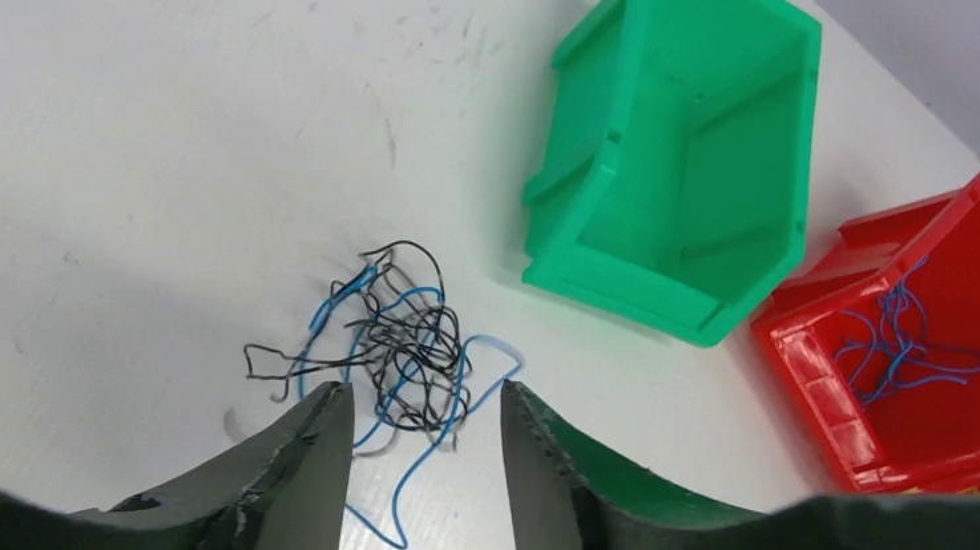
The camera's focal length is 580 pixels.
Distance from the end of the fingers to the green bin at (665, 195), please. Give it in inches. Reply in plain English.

roughly 10.6 inches

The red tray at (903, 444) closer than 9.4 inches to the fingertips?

no

